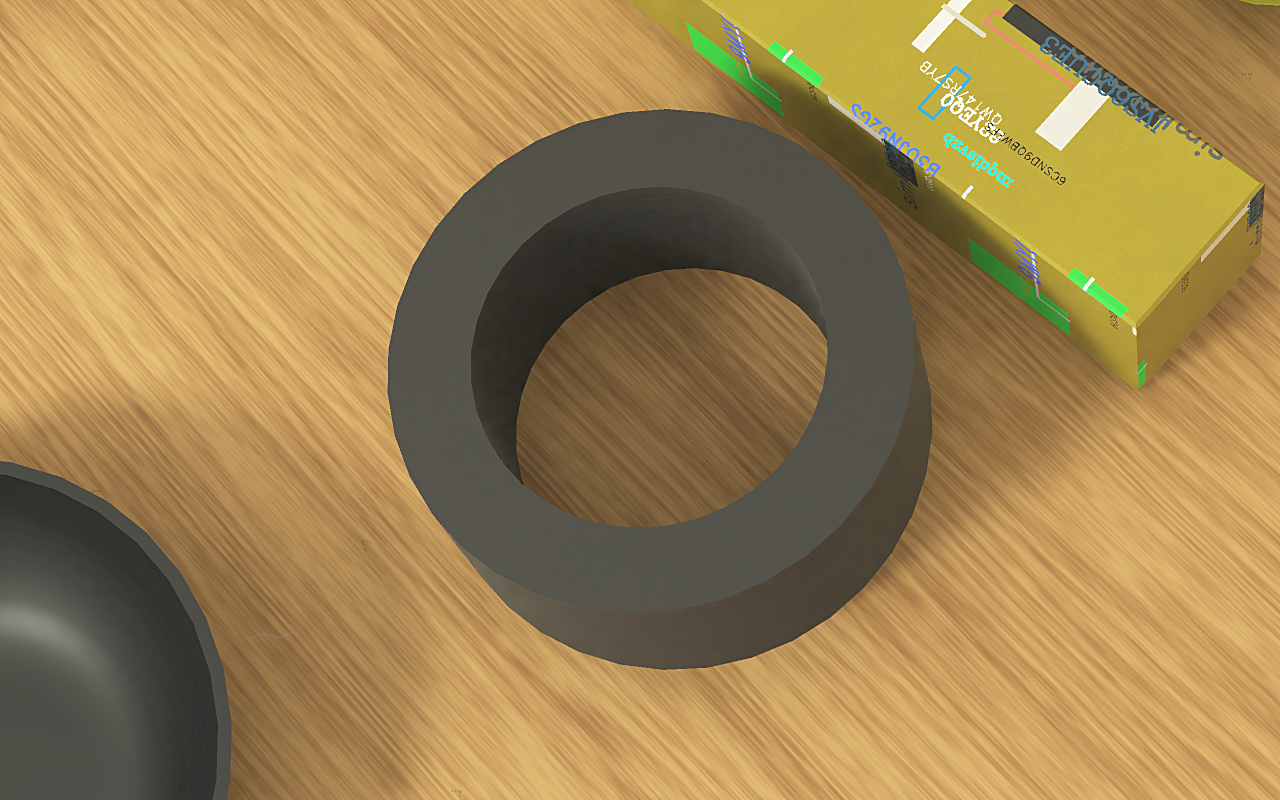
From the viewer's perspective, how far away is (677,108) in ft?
2.382

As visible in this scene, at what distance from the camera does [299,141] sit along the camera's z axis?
0.739 metres

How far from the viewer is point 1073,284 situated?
655 millimetres

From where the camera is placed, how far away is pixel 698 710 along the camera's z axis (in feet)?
2.226

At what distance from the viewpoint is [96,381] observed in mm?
728

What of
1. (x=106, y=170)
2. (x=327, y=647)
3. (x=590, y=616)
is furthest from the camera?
(x=106, y=170)

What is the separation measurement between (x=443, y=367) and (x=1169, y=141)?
0.527 ft

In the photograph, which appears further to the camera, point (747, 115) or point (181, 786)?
point (747, 115)

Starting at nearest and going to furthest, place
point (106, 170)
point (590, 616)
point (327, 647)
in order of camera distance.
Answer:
point (590, 616) → point (327, 647) → point (106, 170)

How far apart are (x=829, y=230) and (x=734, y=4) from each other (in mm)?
62

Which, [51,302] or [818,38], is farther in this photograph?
[51,302]

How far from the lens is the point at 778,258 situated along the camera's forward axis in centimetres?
68.0

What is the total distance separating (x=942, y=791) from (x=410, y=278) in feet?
0.517

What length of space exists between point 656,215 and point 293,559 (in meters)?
0.114

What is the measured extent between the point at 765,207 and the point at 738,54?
0.181 ft

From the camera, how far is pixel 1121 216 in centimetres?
65.5

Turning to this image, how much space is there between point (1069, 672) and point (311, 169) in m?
0.215

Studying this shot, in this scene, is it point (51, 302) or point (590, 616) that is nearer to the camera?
point (590, 616)

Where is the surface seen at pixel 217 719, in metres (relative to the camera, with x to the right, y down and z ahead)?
(-0.089, 0.067, 0.657)

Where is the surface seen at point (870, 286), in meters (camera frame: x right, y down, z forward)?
(0.048, -0.024, 0.652)

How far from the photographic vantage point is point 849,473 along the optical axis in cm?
64.0

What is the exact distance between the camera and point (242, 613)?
0.703m

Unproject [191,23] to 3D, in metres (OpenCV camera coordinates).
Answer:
(-0.108, -0.091, 0.755)
